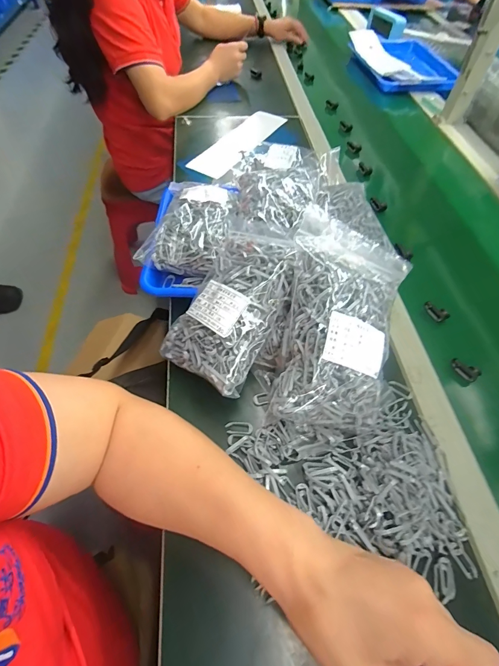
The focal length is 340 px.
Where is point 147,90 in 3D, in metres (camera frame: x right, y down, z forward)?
(-0.224, -0.535, 0.744)

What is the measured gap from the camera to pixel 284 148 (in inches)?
25.72

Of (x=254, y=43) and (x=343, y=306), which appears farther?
(x=254, y=43)

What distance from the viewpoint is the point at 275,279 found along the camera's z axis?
379mm

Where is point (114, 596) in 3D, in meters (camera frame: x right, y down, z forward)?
(-0.180, 0.351, 0.449)

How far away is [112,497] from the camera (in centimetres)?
31.3

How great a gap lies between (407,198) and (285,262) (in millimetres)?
882

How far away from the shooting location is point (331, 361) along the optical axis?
0.327m

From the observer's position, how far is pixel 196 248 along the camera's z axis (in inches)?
18.32

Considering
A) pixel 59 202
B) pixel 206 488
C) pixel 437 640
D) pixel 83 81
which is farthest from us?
pixel 59 202

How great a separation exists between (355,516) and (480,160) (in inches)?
32.32

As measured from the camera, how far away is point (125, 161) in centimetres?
100.8

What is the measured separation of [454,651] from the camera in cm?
19.5

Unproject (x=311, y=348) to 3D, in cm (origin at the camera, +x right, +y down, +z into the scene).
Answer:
(6.2, 1.6, 34.0)

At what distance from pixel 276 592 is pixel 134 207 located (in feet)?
3.791

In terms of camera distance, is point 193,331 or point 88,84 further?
point 88,84

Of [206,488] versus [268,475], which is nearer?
[206,488]

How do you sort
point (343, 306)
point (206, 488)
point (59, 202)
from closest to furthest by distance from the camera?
point (206, 488), point (343, 306), point (59, 202)

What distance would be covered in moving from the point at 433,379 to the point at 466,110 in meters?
0.735

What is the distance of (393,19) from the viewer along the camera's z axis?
108.2 centimetres

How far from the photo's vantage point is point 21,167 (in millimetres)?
1895

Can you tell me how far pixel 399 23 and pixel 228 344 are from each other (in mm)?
1339

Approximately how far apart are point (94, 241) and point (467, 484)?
1.629 metres
